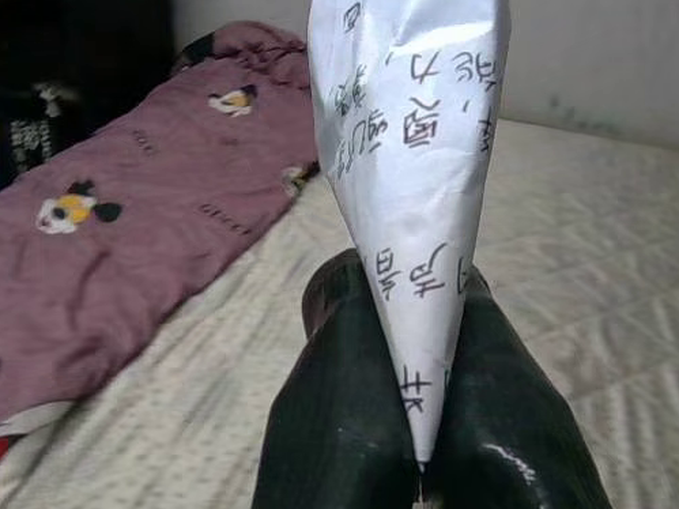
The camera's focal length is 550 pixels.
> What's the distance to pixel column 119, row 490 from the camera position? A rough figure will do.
Depth: 19 inches.
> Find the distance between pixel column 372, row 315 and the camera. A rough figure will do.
Looks like 3 inches.
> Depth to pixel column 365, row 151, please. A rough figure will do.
Around 3 inches.
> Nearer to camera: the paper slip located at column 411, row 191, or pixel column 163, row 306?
Should be the paper slip located at column 411, row 191.
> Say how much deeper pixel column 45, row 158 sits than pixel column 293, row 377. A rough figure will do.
Around 49 inches, I think.
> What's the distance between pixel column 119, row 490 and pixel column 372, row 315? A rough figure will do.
Best guess: 20 inches.
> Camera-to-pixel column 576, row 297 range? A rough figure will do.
29 inches.
